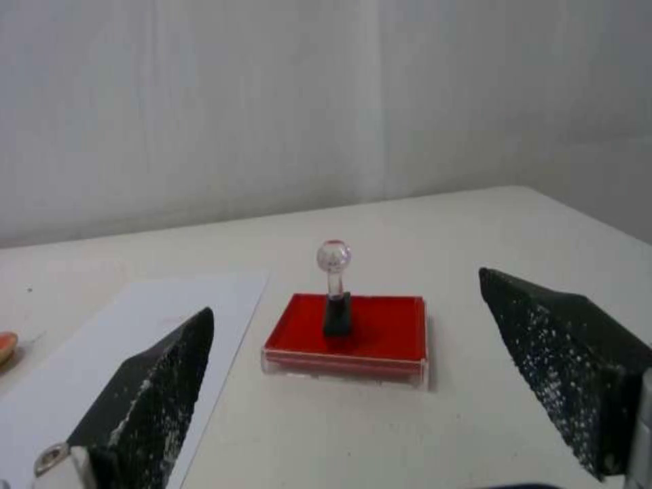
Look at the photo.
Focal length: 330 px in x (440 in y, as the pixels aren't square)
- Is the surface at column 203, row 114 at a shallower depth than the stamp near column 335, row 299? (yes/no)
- No
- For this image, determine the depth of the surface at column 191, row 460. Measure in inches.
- 9.3 in
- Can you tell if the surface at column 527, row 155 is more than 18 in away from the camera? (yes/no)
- Yes
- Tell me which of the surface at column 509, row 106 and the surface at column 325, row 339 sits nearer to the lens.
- The surface at column 325, row 339
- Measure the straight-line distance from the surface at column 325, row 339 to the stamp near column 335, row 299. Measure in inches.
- 1.2 in
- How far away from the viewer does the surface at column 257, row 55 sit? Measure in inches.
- 23.7 in
